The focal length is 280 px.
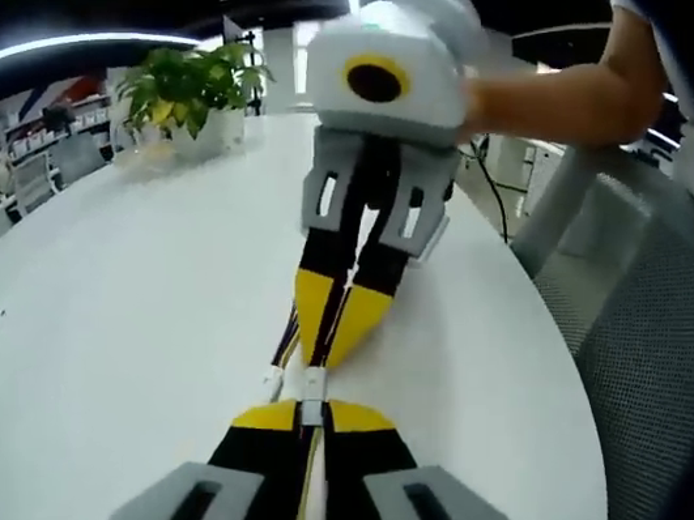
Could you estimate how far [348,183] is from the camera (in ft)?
0.477

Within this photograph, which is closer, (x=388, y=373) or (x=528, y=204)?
(x=388, y=373)

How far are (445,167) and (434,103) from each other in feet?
0.130

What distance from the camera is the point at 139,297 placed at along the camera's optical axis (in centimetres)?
18.7

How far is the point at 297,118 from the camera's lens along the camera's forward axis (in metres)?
1.287

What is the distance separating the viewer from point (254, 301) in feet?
0.643

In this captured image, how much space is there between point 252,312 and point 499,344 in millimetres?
180

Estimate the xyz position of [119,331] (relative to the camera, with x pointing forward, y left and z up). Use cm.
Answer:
(15.4, 17.3, -5.4)

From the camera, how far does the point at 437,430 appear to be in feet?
0.397

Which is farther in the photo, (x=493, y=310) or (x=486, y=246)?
(x=486, y=246)

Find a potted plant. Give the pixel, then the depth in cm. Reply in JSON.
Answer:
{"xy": [188, 86], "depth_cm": 45.0}

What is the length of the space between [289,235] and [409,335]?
16.1 cm

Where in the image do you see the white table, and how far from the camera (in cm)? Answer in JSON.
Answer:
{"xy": [97, 341], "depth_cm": 14.1}

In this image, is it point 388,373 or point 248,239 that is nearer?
point 388,373

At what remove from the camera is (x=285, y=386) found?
0.140 meters

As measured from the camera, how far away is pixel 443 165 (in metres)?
0.134

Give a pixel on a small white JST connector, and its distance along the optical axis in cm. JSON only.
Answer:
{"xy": [313, 384], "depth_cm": 12.8}

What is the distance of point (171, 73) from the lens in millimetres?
417

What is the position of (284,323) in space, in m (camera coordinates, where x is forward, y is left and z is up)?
(0.180, 0.042, -0.043)

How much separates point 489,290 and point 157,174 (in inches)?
26.62
